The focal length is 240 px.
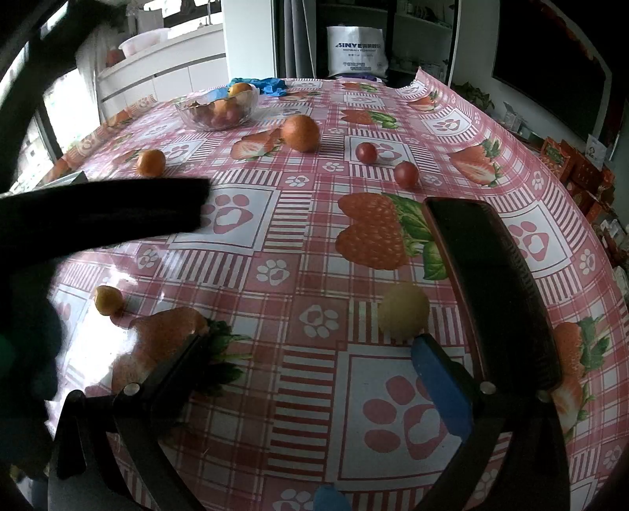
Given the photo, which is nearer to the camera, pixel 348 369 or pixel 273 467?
pixel 273 467

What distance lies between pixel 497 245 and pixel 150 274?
9.63 inches

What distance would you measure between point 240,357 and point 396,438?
84 millimetres

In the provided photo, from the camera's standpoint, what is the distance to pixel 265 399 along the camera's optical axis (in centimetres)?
9.7

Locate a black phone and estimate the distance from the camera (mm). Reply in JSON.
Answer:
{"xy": [487, 283], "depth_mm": 119}

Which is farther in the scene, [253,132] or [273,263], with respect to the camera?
[253,132]

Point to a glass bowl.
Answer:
[189, 114]

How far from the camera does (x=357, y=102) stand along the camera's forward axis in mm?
354

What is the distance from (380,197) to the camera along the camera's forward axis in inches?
7.05

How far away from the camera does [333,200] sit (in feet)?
0.58

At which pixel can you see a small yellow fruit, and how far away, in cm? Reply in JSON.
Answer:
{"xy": [107, 299], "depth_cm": 10.8}

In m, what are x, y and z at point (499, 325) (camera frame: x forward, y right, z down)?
(0.102, 0.108, 0.032)

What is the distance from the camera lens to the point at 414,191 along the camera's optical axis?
0.19 metres

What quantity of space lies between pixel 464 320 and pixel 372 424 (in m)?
0.08

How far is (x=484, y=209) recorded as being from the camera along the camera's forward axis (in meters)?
0.16

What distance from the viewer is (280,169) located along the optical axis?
204mm

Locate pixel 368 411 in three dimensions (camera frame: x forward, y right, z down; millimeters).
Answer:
(93, 27, 64)

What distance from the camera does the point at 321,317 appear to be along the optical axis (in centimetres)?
12.2

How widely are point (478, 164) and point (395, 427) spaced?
28.0 cm

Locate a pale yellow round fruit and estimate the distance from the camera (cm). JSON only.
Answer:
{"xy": [403, 311], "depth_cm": 10.3}

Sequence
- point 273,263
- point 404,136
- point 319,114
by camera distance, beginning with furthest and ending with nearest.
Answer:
point 319,114 → point 404,136 → point 273,263
